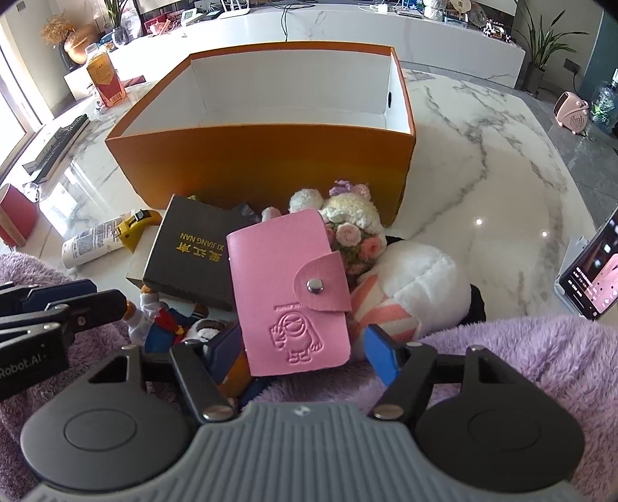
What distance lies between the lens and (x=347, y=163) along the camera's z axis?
221 mm

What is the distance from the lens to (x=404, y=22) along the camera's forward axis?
44.44 inches

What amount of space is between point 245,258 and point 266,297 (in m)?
0.03

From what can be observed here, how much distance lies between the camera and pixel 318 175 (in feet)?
0.78

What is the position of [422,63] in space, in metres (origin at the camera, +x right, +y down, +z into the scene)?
(0.706, -1.175, 1.330)

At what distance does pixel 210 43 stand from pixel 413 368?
200.3 centimetres

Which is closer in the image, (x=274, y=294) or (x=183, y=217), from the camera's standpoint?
(x=274, y=294)

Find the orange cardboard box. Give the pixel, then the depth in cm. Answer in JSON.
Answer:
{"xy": [267, 166], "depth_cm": 23.9}

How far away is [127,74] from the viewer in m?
1.52

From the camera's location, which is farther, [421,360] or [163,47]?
[163,47]

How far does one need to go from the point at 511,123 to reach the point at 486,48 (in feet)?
4.61

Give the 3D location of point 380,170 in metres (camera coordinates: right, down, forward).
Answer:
(0.062, -0.072, 0.221)

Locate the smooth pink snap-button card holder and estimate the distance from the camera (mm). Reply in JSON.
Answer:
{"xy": [290, 294], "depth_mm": 184}

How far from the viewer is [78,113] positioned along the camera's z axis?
21.70 inches

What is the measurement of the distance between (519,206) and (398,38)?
5.048ft

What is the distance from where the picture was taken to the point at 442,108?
0.40 meters

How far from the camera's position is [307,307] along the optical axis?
0.591ft

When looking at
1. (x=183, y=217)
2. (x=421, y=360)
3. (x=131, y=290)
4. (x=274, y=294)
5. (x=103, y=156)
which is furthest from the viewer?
(x=103, y=156)

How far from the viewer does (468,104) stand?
0.41m
